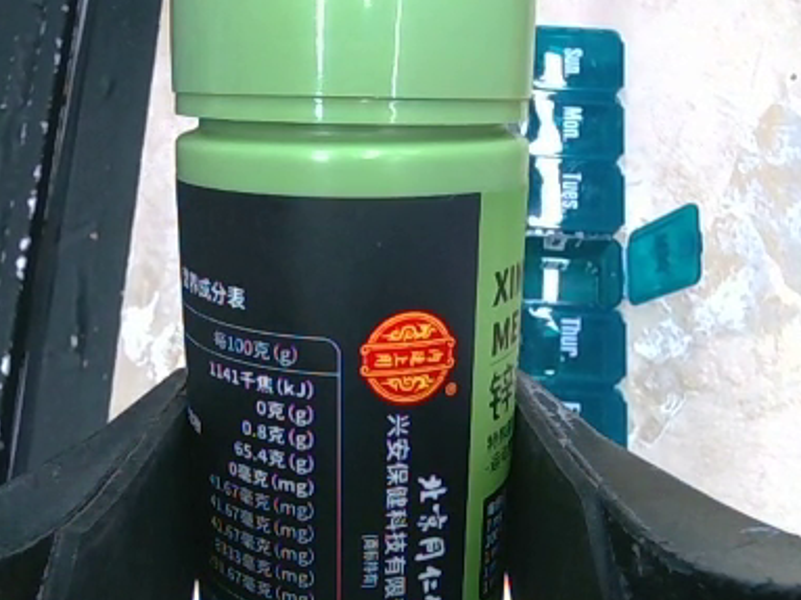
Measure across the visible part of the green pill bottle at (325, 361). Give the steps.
Physical size ≈ 4.5 cm
Edge pixels: (187, 361), (515, 361)
Size in pixels = 515 - 187 = 328 px
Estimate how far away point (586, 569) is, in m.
0.090
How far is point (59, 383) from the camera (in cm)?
32.2
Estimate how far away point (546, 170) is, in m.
0.311
